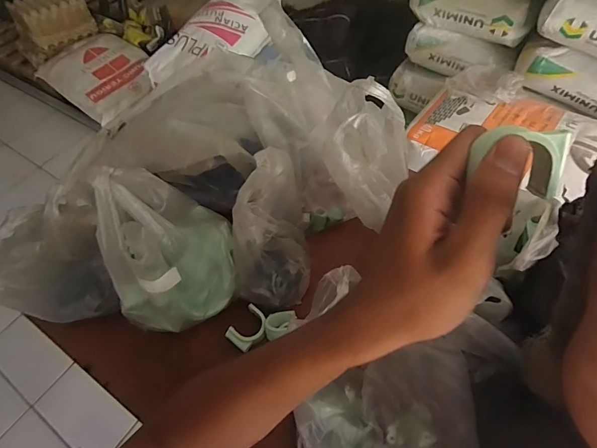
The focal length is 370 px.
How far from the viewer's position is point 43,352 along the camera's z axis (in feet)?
4.500

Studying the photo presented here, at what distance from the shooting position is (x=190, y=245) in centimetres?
42.6

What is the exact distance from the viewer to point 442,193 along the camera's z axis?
0.608 feet

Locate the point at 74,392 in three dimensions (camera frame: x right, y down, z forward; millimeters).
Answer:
(-673, 506, 1127)

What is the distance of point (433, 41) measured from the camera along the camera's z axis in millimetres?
1199

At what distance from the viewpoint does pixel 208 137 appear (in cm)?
41.7

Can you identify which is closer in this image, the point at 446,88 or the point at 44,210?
the point at 44,210

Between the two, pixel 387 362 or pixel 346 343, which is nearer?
pixel 346 343

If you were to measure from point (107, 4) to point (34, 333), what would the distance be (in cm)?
181.2

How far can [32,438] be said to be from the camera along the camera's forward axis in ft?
3.530

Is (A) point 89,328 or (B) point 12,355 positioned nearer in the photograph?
(A) point 89,328

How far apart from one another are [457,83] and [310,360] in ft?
3.206

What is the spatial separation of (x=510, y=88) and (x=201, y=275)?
942mm

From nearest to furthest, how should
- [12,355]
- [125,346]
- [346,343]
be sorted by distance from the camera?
[346,343] < [125,346] < [12,355]

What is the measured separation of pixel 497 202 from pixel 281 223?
0.874 ft

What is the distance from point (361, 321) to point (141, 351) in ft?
1.123

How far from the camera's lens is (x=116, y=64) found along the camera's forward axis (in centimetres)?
181.4

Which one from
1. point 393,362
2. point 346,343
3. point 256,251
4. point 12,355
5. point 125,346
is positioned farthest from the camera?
point 12,355

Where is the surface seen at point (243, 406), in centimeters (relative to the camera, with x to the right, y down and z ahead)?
(-4.0, 13.3, 27.1)

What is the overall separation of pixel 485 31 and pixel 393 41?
1.897ft

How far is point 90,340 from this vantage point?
44.5 centimetres

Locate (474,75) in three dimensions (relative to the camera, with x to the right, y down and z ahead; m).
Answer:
(0.473, -0.398, 0.999)

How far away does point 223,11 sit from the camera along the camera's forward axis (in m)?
1.298
